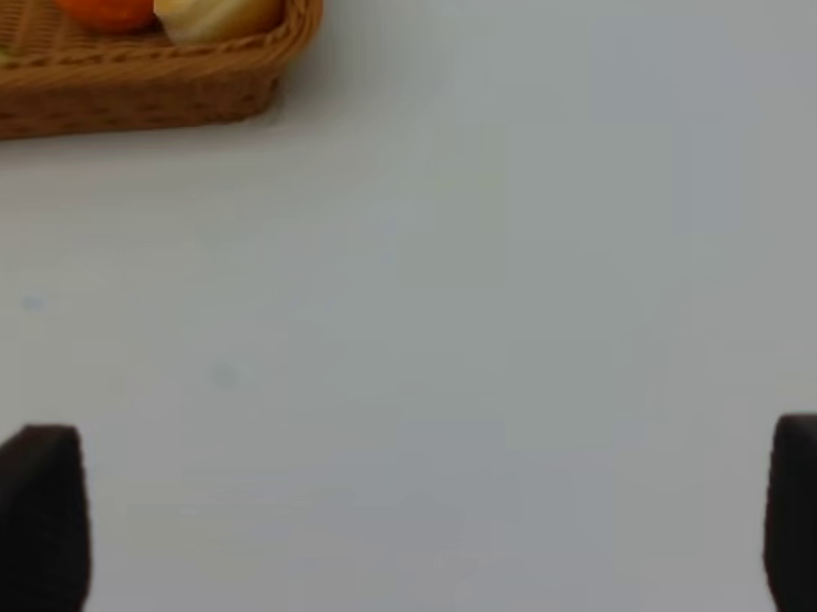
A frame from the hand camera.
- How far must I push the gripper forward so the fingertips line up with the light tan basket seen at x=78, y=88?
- 37.0 centimetres
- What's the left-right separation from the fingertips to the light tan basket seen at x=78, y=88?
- 15.3 centimetres left
